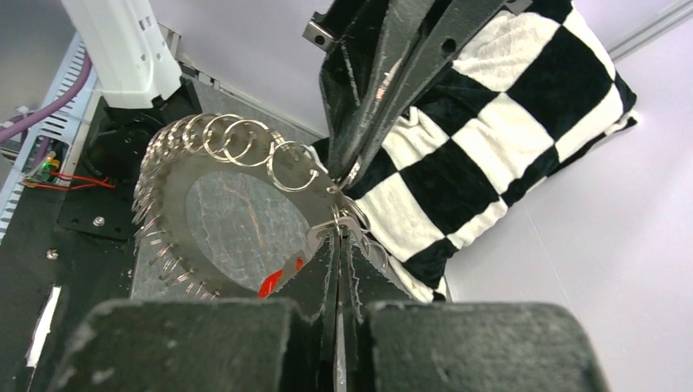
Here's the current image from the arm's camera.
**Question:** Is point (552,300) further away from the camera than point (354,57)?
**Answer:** yep

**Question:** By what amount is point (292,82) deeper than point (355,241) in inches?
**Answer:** Point (292,82) sits 24.3 inches further back.

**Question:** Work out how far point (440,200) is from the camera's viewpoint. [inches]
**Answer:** It's roughly 26.4 inches from the lens.

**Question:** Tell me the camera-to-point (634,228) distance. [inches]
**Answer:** The camera is 26.4 inches from point (634,228).

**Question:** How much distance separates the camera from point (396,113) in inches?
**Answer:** Somewhere near 6.5 inches.

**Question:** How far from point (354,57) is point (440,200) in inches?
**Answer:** Roughly 20.5 inches in a straight line.

